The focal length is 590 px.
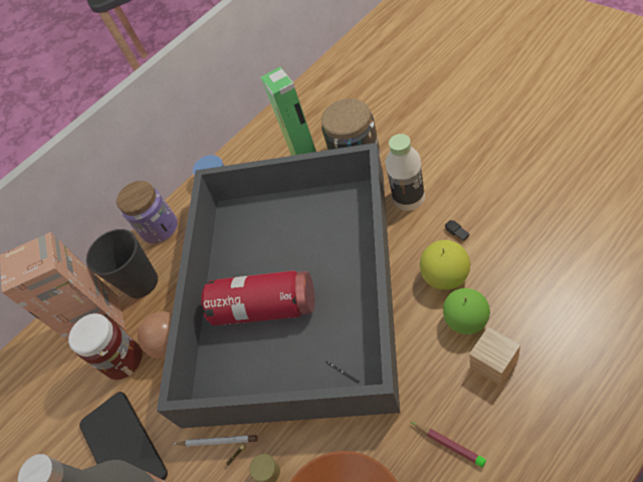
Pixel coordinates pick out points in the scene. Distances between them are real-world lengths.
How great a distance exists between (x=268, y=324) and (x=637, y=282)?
19.99 inches

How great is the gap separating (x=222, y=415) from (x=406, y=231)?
0.38m

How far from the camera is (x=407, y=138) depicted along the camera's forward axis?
0.84 meters

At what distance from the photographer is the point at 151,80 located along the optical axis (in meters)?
1.12

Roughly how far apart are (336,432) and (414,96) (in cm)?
60.6

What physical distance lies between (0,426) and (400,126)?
2.579 feet

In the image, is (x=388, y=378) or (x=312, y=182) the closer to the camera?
(x=388, y=378)

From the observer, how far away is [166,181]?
4.151ft

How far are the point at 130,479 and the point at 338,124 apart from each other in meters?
0.58

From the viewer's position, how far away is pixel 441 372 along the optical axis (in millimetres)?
774

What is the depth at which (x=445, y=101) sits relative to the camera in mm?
1039

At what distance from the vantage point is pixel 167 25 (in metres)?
2.47

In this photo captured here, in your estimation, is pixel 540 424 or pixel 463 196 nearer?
pixel 540 424

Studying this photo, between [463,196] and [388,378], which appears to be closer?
[388,378]

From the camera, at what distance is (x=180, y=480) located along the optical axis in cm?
77.2

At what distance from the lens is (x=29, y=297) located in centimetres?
79.4

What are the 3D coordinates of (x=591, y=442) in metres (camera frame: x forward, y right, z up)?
(0.688, 0.315, -0.235)

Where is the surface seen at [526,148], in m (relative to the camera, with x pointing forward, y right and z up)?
(0.944, 0.328, 0.149)

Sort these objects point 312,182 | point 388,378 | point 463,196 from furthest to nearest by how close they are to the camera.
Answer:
1. point 312,182
2. point 463,196
3. point 388,378

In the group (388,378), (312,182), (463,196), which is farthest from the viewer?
(312,182)

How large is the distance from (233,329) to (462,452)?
1.195 ft

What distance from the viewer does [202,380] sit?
0.84 meters

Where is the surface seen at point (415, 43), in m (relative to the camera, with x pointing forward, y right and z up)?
(1.142, 0.181, 0.381)
